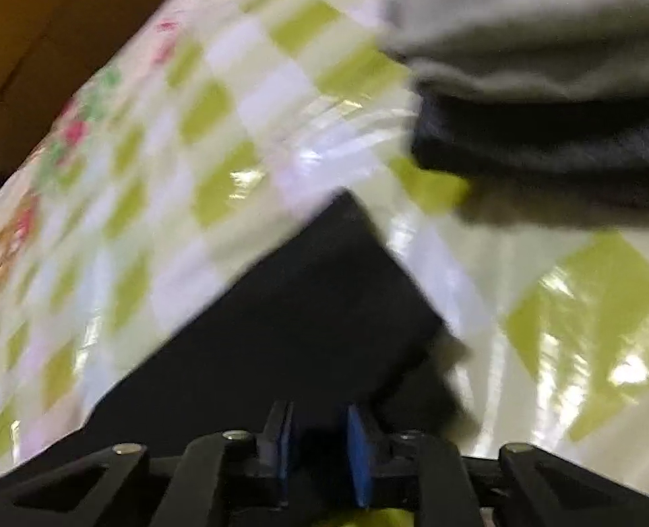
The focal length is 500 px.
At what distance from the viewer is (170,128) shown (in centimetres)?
45.4

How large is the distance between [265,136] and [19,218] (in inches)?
27.55

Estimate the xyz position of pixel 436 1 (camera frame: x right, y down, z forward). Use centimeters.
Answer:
(4.0, -9.4, 16.2)

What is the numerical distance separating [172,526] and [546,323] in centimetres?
14.5

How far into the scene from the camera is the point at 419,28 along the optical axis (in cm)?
16.4

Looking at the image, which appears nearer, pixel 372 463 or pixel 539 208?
pixel 372 463

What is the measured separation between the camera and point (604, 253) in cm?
16.4

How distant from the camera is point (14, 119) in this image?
6.770 feet

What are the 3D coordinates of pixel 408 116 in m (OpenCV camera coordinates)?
(0.047, -0.082, 0.271)

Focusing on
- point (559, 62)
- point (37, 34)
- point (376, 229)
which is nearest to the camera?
point (559, 62)

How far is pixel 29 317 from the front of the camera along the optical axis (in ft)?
1.666

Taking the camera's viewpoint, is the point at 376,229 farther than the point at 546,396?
Yes

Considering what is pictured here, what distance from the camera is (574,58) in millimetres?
137

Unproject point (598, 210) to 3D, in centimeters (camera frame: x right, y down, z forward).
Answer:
(10.4, -2.1, 17.3)

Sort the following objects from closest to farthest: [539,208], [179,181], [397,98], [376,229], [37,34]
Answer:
[539,208]
[376,229]
[397,98]
[179,181]
[37,34]

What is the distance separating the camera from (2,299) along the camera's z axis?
0.637 meters

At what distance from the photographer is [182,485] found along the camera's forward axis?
0.074 m

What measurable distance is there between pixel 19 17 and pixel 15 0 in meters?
0.087

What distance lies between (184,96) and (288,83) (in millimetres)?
161

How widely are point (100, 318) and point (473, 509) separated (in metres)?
0.369

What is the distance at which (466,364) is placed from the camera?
176mm

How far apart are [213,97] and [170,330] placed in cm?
22.0

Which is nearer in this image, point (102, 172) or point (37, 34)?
point (102, 172)
